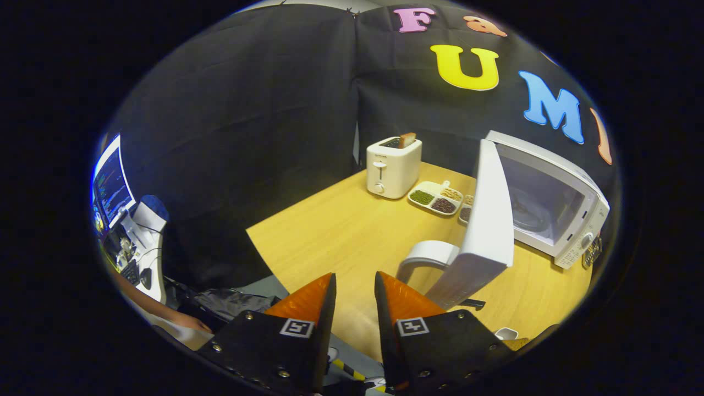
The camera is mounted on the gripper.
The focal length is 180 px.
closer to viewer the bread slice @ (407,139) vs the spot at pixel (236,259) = The bread slice @ (407,139).
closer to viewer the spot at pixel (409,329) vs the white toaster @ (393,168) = The spot at pixel (409,329).
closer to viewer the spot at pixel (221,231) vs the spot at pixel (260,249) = The spot at pixel (260,249).
